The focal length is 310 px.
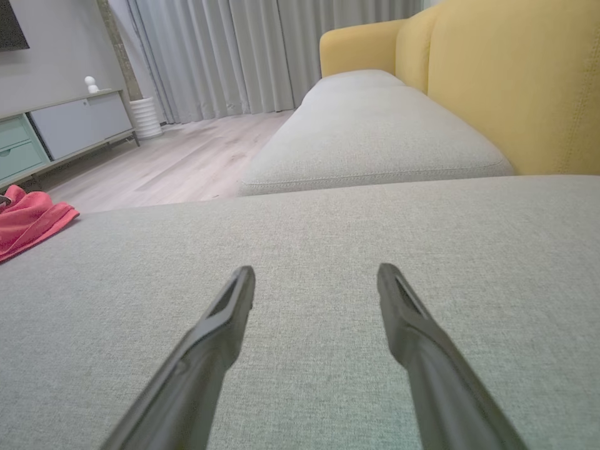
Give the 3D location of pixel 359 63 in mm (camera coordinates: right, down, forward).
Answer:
(481, -1293, 2550)

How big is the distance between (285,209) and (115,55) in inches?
141.58

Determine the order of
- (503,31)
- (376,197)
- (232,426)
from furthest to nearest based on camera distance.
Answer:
(503,31), (376,197), (232,426)

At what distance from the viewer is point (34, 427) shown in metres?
0.176

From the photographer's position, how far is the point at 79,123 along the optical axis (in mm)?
2330

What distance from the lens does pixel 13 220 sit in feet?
1.331

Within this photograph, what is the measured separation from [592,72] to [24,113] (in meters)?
2.638

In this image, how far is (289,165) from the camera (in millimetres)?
651

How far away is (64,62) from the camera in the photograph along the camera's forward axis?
8.531 feet

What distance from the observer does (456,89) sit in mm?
986

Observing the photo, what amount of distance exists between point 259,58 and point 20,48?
202.9 centimetres

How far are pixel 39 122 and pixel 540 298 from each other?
2.683 meters

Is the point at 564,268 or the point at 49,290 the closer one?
the point at 564,268

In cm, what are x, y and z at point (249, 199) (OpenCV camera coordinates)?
(-7.3, -3.7, 45.3)

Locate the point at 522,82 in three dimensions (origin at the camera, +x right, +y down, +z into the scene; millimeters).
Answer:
(423, -272, 580)

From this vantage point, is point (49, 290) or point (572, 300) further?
point (49, 290)

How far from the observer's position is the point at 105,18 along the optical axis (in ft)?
9.679

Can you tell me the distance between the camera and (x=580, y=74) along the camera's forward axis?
0.444m

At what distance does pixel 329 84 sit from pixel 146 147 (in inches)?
71.34

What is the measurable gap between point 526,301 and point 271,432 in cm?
18.5

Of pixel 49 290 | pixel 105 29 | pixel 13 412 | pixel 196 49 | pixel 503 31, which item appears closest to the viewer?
pixel 13 412

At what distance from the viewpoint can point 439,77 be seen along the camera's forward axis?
1204 millimetres

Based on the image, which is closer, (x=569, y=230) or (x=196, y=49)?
(x=569, y=230)
